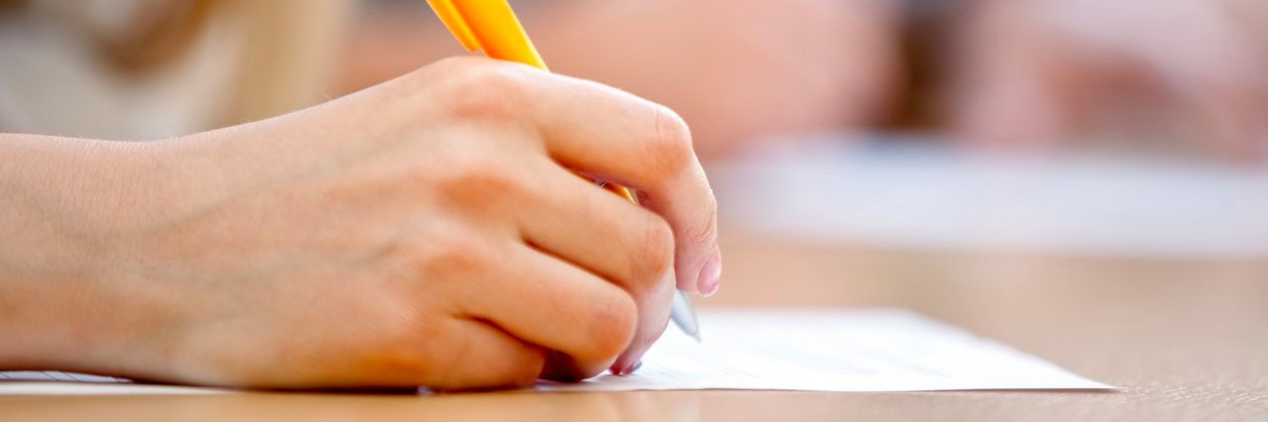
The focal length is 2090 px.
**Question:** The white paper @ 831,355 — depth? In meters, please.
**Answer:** 0.550 m.

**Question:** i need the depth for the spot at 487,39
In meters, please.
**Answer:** 0.467 m.

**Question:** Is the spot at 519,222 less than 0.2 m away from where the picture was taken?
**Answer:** No.

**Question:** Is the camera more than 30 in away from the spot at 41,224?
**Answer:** No.

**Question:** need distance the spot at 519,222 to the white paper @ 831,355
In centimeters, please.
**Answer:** 13.8 cm.

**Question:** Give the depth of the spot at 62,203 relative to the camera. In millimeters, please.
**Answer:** 441 mm.

